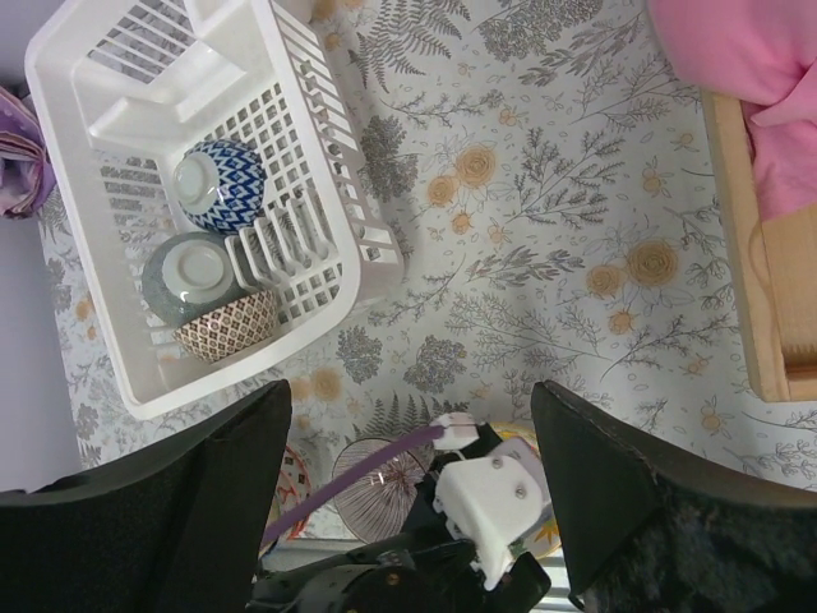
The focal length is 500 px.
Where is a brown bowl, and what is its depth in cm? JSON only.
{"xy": [245, 322], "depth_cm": 50.1}
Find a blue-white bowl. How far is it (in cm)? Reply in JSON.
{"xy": [220, 175], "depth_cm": 54.8}
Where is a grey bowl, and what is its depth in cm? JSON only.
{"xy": [171, 305], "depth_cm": 52.7}
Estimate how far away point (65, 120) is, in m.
0.545
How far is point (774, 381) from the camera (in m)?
0.344
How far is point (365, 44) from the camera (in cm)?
52.3
